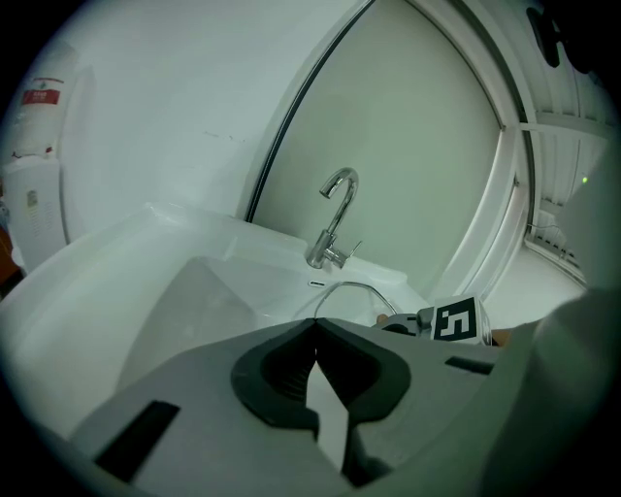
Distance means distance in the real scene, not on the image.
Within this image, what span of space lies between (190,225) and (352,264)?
1.696 feet

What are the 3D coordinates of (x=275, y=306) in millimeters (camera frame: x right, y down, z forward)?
(-97, 153, 361)

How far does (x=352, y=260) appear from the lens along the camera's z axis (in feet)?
1.715

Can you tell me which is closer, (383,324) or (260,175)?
(383,324)

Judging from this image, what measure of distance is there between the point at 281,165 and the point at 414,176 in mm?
645

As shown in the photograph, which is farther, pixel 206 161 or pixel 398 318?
pixel 206 161

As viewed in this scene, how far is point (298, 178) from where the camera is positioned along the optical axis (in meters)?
0.505

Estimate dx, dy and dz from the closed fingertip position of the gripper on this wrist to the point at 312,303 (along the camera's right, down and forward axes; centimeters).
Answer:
(-0.6, 10.2, 28.5)

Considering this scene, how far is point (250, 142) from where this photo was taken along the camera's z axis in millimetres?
301

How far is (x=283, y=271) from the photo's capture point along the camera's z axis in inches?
13.80

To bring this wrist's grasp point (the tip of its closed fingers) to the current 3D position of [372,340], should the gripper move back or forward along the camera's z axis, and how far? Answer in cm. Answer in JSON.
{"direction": "back", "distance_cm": 3.9}

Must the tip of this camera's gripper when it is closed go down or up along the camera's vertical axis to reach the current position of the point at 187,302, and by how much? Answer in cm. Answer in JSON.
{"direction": "down", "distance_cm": 4.2}

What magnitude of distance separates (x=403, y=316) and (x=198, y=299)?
1.230 ft

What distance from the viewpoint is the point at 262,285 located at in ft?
1.113

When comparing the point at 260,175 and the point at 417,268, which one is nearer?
the point at 260,175

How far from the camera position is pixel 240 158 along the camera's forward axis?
1.023ft

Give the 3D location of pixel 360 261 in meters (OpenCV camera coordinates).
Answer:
(0.182, 0.052, 0.537)

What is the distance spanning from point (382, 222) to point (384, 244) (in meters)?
0.125

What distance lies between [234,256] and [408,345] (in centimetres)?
33.1

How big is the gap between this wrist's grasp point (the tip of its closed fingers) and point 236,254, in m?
0.272

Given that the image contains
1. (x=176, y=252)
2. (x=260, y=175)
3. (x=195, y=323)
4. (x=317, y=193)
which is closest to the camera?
(x=195, y=323)

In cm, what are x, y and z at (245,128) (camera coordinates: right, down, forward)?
(-16.5, -29.4, 28.3)

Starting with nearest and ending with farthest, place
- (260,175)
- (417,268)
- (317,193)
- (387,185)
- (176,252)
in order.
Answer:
(176,252) < (260,175) < (317,193) < (387,185) < (417,268)

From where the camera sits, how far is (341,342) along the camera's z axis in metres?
0.075

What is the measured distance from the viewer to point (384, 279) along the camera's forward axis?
590mm

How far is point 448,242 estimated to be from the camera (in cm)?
90.8

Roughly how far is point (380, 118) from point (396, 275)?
698mm
